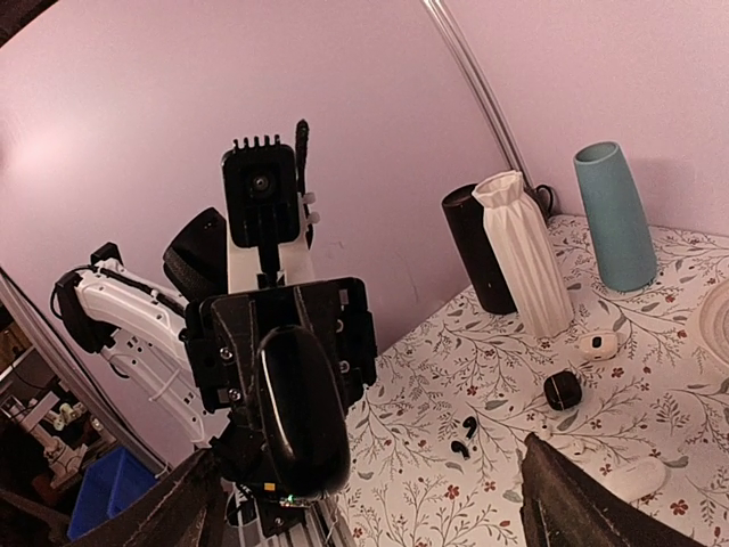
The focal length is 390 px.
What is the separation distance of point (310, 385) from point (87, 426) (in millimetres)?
1363

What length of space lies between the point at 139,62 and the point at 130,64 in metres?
0.018

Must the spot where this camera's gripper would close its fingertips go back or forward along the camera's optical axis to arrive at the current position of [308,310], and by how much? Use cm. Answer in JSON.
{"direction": "forward", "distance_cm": 8.4}

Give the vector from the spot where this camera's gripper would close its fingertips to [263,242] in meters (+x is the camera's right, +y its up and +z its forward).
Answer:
(-0.052, 0.067, 0.093)

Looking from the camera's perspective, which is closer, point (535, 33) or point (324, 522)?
point (324, 522)

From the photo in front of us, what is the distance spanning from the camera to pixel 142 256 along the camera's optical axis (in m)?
0.614

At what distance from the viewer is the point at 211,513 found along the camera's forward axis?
0.274ft

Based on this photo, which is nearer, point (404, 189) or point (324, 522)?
point (324, 522)

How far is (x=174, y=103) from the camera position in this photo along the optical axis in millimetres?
582

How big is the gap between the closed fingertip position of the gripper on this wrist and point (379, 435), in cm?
49.0

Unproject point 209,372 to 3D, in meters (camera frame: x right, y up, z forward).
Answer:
(-0.081, -0.052, 0.185)

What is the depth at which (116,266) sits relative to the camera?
0.378 m

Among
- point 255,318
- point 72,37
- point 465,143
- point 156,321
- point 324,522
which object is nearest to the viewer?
point 255,318

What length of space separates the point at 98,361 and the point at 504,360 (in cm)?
72.1

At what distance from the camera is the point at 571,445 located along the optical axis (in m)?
0.363

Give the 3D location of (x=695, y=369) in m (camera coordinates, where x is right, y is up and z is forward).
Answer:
(0.382, -0.114, 0.329)

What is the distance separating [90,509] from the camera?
550 millimetres

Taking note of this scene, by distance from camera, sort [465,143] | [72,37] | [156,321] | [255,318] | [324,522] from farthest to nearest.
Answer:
[465,143], [72,37], [324,522], [156,321], [255,318]

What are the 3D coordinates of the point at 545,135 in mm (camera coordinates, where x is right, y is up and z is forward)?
(365, 278, 705)

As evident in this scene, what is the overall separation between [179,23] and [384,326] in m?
0.723

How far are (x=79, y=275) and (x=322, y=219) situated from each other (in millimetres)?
447

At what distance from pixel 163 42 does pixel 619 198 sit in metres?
0.772

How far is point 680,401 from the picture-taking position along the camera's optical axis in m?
0.313

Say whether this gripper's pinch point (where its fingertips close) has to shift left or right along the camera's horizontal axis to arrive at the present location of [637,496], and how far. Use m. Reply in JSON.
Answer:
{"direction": "right", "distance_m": 0.259}

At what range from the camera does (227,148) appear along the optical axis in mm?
631

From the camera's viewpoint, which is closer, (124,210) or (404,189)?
(124,210)

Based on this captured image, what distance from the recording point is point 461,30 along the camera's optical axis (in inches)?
27.51
